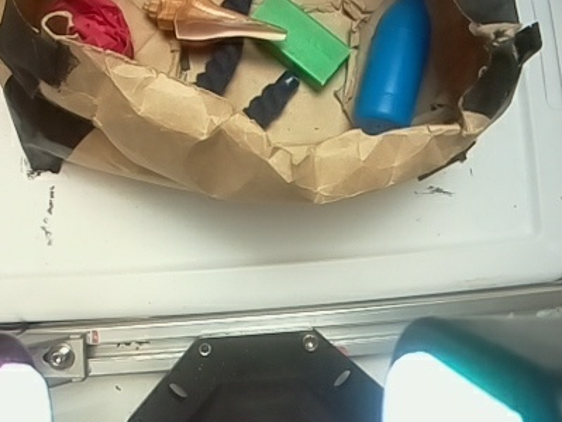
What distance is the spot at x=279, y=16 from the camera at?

27.6 cm

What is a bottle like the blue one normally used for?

It is normally used to hold a liquid.

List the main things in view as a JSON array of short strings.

["brown paper container", "blue bottle", "green box-shaped block", "spiral seashell", "red bundle with a pale loop", "dark twisted objects", "white surface", "metal rail", "black gripper part"]

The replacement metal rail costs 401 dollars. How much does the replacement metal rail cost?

401 dollars

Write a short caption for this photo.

A robot's wrist camera looks down at a crumpled paper container holding an assortment of small objects on a white surface.

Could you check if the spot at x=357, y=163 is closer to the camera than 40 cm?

yep

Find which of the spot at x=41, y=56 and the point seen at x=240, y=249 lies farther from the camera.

the point seen at x=240, y=249

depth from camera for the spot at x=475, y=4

19.9 cm

